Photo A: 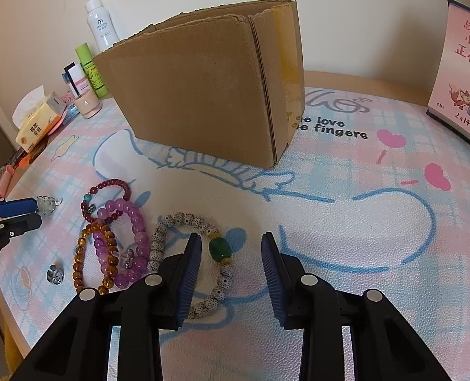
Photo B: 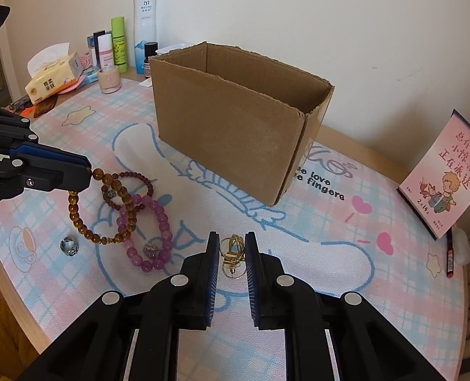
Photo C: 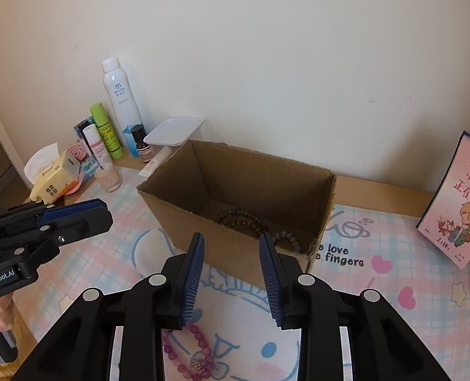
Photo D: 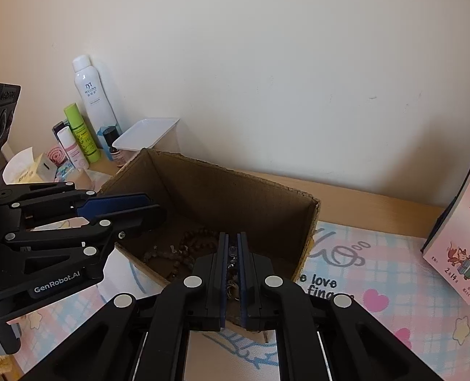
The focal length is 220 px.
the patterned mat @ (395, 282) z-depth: 19 cm
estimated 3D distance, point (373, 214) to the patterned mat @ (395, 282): 10 cm
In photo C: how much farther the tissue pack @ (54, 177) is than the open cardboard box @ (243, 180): 10 cm
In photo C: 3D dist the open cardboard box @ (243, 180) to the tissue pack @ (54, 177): 42 cm
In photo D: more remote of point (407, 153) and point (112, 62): point (112, 62)
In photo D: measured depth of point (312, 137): 29 cm
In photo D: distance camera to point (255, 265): 9 cm
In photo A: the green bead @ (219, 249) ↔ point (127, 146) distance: 18 cm
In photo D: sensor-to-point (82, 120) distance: 39 cm
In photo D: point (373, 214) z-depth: 26 cm
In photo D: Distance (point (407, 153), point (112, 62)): 50 cm
